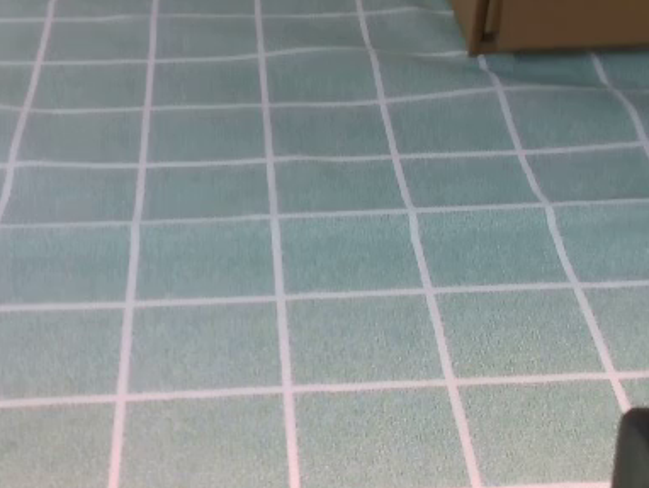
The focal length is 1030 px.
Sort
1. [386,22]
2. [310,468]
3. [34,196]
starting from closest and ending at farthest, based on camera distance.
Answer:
[310,468] → [34,196] → [386,22]

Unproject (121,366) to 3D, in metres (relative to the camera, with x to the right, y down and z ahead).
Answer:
(-0.059, 0.036, 0.299)

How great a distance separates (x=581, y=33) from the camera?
0.429 m

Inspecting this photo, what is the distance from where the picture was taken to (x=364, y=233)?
1.146ft

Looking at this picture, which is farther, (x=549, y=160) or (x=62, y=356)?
(x=549, y=160)

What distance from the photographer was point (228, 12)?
0.470 m

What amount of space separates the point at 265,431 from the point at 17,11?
275mm

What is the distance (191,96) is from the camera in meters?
0.415

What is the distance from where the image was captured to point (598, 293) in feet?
1.077

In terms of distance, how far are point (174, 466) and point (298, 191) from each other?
0.416 ft

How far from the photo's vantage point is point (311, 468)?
272 millimetres

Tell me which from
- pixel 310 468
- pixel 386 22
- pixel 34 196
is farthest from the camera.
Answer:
pixel 386 22

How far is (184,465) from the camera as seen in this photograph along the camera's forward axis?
27.2 cm

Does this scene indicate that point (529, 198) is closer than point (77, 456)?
No

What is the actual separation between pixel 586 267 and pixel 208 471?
144 millimetres

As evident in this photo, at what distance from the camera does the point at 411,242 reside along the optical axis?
0.346 metres

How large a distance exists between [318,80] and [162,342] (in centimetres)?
16.0

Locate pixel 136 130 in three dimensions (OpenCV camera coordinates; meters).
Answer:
(-0.072, -0.044, 0.395)

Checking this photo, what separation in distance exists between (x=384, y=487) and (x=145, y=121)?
0.193 meters

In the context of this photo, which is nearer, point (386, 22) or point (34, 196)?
point (34, 196)

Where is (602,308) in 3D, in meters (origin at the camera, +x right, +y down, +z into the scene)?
(0.086, 0.020, 0.323)

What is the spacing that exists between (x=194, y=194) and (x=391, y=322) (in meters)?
0.093

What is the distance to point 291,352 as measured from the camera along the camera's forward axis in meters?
0.305
